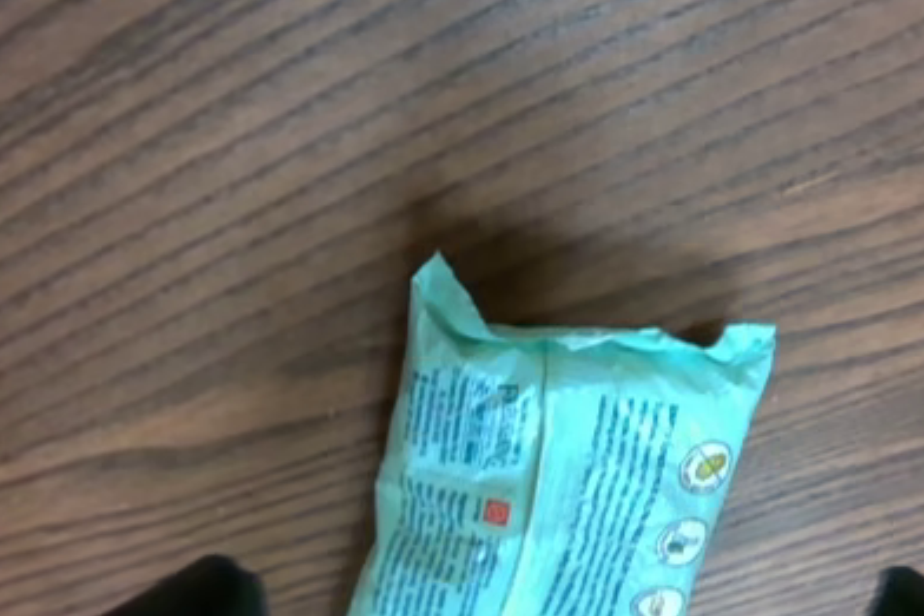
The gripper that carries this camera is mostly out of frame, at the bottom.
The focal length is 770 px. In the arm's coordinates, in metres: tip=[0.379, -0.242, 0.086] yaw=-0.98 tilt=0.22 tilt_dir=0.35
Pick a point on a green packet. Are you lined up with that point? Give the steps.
Green packet: pixel (566, 435)
Where the gripper would land: (536, 430)
Gap right in the picture ≈ 0.006 m
Gap up in the picture ≈ 0.000 m
Picture right, in the arm's axes = (cos(yaw), sin(yaw)) = (cos(-0.98), sin(-0.98)) = (0.557, -0.830)
Picture up, in the arm's axes = (-sin(yaw), cos(yaw)) = (0.830, 0.557)
Move = gap right · picture right + gap up · picture up = 0.006 · (0.557, -0.830) + 0.000 · (0.830, 0.557) = (0.003, -0.005) m
New position = tip + move = (0.379, -0.242) + (0.003, -0.005) = (0.382, -0.247) m
Distance to move = √(0.003² + (-0.005)²) = 0.006 m
Lined up (within 0.02 m)? 0.006 < 0.02, so yes
